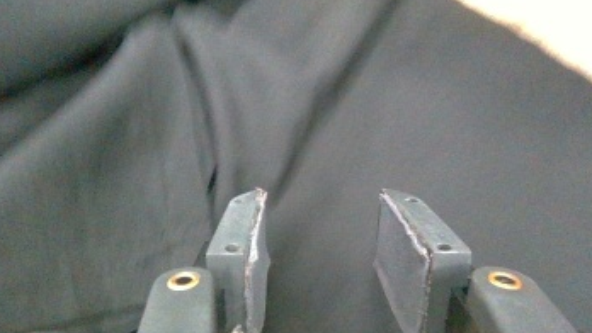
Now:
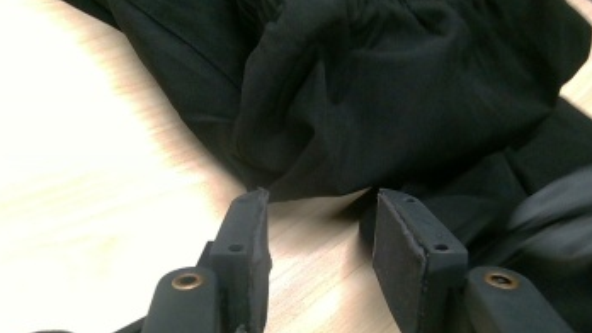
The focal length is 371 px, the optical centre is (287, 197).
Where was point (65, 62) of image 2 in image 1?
out of view
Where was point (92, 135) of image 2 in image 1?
out of view
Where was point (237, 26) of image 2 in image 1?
out of view
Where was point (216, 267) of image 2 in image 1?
on the gripper
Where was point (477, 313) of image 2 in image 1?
on the gripper
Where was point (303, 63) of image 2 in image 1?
out of view
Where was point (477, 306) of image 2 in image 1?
on the gripper
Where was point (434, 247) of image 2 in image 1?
on the gripper
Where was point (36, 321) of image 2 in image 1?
out of view
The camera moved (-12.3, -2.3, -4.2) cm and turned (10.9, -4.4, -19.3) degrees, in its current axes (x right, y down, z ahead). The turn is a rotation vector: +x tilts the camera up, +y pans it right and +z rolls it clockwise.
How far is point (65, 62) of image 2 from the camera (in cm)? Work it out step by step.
In image 1: out of view, so can't triangulate
Estimated depth ≈ 18.4 cm
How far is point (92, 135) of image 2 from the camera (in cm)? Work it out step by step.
In image 1: out of view, so can't triangulate
Estimated depth ≈ 16.5 cm
